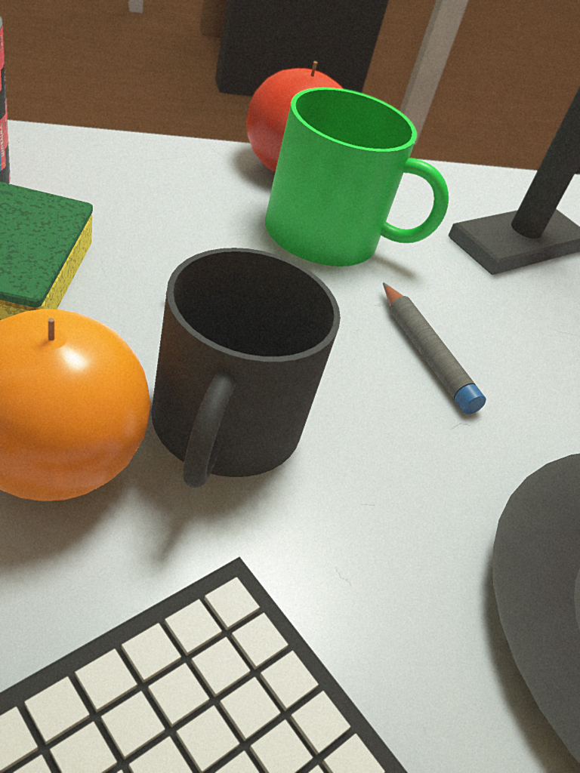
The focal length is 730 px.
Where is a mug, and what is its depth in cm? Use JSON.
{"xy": [258, 388], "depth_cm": 32.1}
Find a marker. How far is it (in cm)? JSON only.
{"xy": [435, 352], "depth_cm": 44.9}
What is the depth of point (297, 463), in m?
0.380
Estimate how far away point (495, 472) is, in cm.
40.7
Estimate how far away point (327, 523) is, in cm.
35.8
